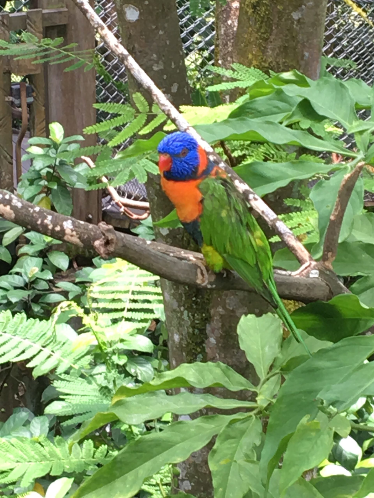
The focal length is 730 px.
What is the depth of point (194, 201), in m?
0.821
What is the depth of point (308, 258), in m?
0.696
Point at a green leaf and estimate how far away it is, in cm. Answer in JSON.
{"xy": [265, 135], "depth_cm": 69.4}
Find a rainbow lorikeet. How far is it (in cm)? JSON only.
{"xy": [218, 219], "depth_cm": 79.5}
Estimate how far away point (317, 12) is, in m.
0.867
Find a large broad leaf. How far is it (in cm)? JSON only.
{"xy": [157, 409], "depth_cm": 67.5}
